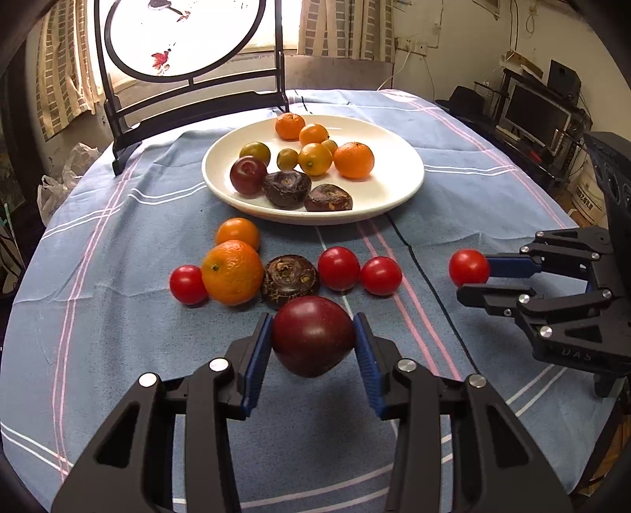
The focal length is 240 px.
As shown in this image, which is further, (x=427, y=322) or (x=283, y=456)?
(x=427, y=322)

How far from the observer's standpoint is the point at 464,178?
292 mm

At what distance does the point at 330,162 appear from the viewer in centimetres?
24.5

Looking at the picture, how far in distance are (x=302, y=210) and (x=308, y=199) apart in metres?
0.022

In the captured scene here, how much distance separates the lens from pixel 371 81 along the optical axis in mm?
935

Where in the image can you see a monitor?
(537,111)

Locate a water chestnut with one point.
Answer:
(290, 279)

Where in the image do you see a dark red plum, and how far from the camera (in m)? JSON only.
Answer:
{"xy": [312, 340], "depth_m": 0.100}

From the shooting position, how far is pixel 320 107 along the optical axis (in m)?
0.466

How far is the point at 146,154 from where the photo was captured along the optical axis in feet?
1.114

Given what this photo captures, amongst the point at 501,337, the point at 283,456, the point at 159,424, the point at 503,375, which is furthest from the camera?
the point at 501,337

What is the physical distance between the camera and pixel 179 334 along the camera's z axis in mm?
147

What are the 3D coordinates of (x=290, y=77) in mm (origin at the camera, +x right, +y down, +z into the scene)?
(-99, -838, 889)

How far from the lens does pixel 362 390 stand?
0.127 meters

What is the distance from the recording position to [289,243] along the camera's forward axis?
0.206 metres

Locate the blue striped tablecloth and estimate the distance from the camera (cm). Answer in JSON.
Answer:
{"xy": [119, 336], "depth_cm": 13.7}

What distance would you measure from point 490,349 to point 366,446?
115 mm

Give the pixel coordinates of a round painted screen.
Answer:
[187, 43]

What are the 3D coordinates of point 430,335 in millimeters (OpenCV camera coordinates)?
(83, 53, 150)

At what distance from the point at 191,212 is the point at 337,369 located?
20.5 cm

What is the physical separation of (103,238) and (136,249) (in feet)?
0.251

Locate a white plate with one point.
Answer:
(395,190)

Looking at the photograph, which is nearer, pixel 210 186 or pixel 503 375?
pixel 503 375
